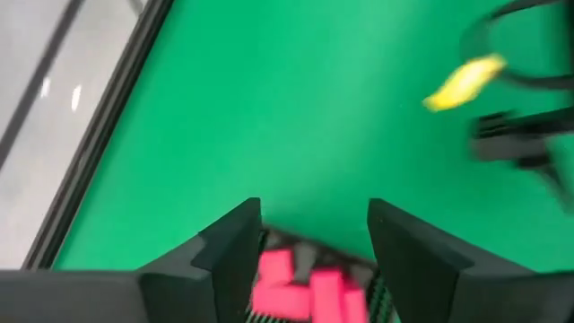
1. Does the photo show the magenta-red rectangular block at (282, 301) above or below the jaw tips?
The magenta-red rectangular block at (282, 301) appears below the jaw tips in the photo.
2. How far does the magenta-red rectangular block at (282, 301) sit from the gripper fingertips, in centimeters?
My estimate: 21.8 cm.
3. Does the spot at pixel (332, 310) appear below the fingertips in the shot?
Yes.
